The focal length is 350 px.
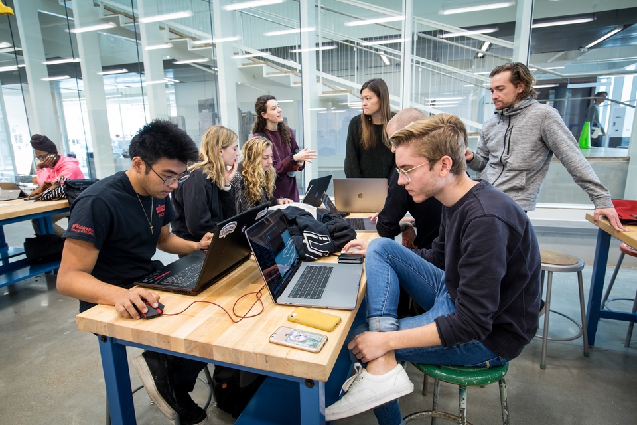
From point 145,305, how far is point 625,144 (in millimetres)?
4630

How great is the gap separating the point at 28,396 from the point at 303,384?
6.07ft

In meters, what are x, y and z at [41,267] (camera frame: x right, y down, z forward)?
(-2.35, 0.47, 2.98)

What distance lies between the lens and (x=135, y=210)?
1.44 meters

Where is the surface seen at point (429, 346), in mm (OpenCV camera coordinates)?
(353, 427, 1118)

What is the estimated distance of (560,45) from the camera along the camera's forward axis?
366 cm

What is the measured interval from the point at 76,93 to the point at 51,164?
1.73 meters

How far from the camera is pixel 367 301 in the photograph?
4.18ft

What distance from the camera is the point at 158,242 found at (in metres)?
1.72

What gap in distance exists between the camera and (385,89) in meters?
2.48

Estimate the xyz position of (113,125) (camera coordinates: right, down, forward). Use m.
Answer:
(-2.71, -1.15, 4.66)

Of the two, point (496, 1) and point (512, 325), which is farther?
point (496, 1)

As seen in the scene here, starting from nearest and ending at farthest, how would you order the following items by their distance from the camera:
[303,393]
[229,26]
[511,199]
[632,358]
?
[303,393]
[511,199]
[632,358]
[229,26]

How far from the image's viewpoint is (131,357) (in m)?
2.18

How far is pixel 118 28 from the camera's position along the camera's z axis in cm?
452

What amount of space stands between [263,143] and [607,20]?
3.81 meters

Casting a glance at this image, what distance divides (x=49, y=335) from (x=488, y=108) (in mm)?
4426

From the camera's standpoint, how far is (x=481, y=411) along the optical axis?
1666 millimetres

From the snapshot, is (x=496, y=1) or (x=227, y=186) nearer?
(x=227, y=186)

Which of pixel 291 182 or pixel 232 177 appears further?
pixel 291 182

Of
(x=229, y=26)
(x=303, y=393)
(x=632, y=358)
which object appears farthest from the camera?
(x=229, y=26)

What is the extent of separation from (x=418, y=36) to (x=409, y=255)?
11.5 ft

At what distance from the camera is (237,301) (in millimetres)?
1139
